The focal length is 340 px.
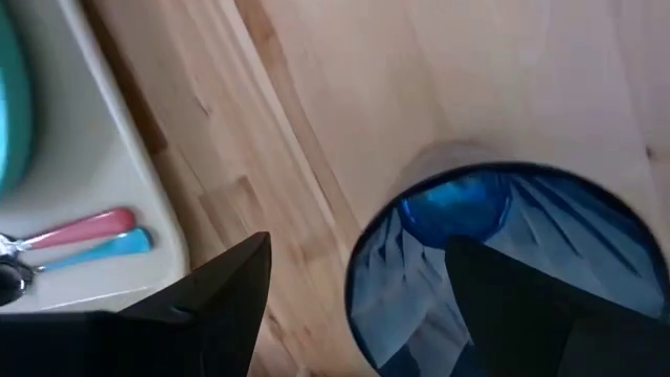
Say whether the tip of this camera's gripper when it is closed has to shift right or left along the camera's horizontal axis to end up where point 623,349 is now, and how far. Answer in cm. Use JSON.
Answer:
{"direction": "right", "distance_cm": 3.2}

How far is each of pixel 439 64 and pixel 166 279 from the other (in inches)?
9.95

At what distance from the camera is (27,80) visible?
23.5cm

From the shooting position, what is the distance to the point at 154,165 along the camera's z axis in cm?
24.8

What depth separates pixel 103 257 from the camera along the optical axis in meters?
0.27

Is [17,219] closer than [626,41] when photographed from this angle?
No

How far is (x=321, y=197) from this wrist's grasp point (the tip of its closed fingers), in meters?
0.12

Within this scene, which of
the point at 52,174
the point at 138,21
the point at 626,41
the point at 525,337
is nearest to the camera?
the point at 525,337

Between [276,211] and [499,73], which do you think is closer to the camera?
[499,73]

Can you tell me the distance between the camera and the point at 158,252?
0.869 ft

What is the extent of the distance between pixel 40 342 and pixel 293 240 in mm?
211

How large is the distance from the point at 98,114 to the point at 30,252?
5.98 inches

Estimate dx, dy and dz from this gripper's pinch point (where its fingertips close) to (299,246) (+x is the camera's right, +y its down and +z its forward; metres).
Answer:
(-0.037, 0.021, 0.135)

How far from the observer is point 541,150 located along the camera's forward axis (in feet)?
0.64

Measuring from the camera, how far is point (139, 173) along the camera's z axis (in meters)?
0.25

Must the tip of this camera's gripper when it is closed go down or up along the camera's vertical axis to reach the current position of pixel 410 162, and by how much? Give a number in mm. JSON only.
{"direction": "up", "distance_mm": 37}

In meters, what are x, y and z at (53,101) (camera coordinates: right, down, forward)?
(-0.209, -0.066, 0.247)

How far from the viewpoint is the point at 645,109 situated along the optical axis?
179 mm

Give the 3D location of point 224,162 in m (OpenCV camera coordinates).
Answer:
(-0.079, -0.020, 0.236)

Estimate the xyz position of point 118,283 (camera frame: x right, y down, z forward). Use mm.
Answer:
(-187, 78, 287)

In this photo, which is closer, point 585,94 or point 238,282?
point 238,282

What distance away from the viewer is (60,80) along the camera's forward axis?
240mm

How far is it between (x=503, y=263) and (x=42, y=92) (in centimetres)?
31.7

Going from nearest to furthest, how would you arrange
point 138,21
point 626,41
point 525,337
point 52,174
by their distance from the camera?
point 525,337
point 626,41
point 138,21
point 52,174

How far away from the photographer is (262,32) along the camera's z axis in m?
0.21

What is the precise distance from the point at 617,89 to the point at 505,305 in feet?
0.56

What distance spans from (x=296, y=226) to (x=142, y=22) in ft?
0.55
